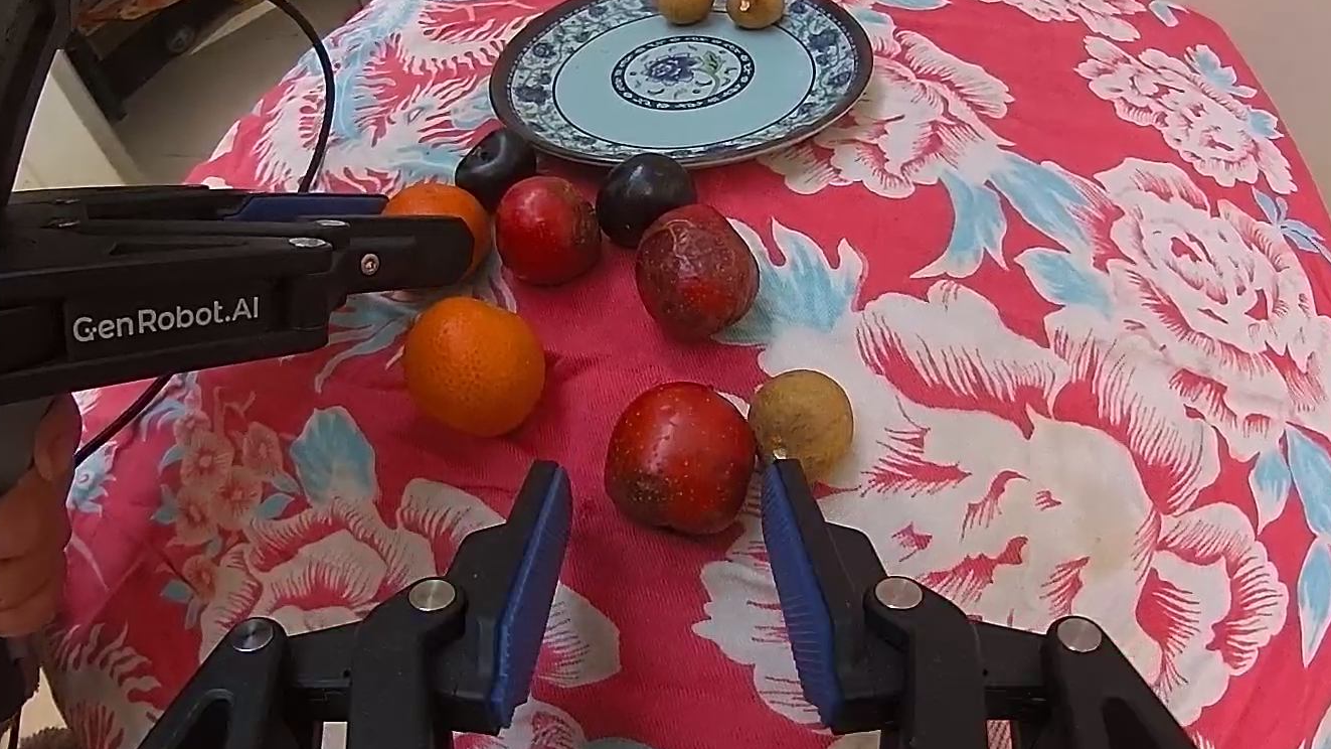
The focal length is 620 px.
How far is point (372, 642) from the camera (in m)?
0.07
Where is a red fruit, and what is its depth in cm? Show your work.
Position in the image: (681, 452)
Opposite edges: (665, 527), (697, 384)
Size in pixels = sqrt((697 - 665)^2 + (527 - 384)^2) = 147 px
Real size ≈ 3.0 cm
Depth = focal length * real size / size in pixels = 620 * 3.0 / 147 = 12.7 cm
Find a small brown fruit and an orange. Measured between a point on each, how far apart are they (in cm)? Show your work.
Small brown fruit: pixel (799, 416), depth ≈ 12.8 cm
Orange: pixel (475, 361), depth ≈ 13.6 cm
Gap in the image plane ≈ 7.2 cm
Depth gap = 13.6 - 12.8 = 0.8 cm
Straight-line distance = sqrt(gap in the image plane^2 + depth gap^2) = sqrt(7.2^2 + 0.8^2) = 7.2 cm
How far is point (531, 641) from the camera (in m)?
0.08
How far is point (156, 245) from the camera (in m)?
0.07
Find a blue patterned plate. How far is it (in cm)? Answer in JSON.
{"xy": [598, 80], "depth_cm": 23.6}
